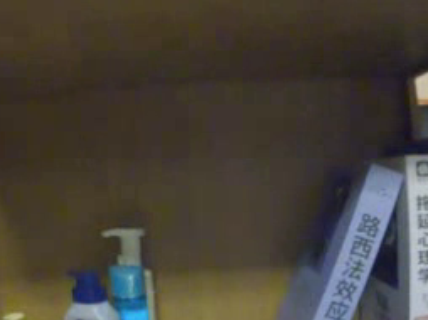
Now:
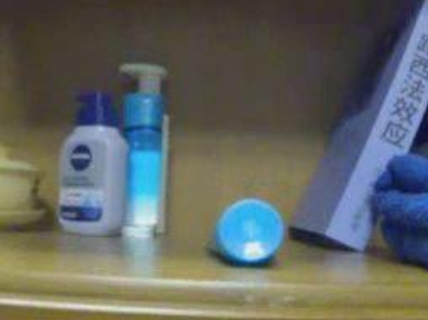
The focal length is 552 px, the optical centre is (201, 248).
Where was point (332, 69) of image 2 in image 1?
[295, 201]
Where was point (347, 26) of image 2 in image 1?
[307, 154]
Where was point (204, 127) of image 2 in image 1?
[183, 271]
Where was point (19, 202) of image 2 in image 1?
out of view
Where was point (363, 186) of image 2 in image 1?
out of view
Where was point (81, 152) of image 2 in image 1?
out of view
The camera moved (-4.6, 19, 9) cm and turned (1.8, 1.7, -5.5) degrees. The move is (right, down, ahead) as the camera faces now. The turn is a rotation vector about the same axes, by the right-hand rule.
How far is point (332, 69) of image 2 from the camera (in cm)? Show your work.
Same point in image 1: (295, 201)
Lens distortion: too large to triangulate
Depth by eye ~ 56.3 cm
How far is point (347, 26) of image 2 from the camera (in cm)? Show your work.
Same point in image 1: (307, 154)
Lens distortion: too large to triangulate
Depth by eye ~ 56.0 cm
